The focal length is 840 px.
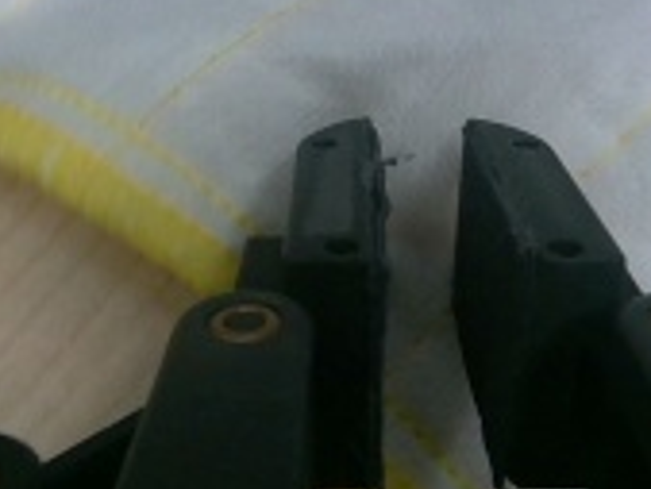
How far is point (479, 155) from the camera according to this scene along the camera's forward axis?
0.296ft

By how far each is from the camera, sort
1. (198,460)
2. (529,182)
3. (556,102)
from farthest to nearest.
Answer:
(556,102)
(529,182)
(198,460)

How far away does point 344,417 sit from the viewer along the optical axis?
0.258 ft

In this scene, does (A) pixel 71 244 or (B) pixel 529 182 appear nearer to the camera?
(B) pixel 529 182

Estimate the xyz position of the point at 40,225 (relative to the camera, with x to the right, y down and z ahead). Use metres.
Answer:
(-0.039, -0.003, 0.117)

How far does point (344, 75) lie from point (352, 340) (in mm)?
42

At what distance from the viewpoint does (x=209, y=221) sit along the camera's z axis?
0.099 meters

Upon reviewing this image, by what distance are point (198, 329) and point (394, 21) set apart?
0.222 feet

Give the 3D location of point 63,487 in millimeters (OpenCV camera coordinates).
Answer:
(-19, 18, 64)

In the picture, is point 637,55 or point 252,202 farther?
point 637,55

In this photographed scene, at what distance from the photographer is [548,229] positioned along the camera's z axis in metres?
0.078

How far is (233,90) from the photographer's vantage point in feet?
0.347

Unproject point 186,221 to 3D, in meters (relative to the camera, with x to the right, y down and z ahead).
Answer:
(-0.017, -0.003, 0.103)

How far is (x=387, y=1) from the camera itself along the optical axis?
12.4cm

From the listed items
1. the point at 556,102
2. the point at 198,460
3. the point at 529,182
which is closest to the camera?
the point at 198,460

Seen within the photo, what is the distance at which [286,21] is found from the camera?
0.122m

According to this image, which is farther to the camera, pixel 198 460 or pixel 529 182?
pixel 529 182

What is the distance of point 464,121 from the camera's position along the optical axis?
0.103 m

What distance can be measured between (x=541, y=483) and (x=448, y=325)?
22mm

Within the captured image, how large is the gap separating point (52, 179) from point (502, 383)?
0.223 feet

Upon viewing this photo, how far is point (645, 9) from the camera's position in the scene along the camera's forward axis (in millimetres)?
123

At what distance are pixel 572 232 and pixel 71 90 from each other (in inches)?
2.95
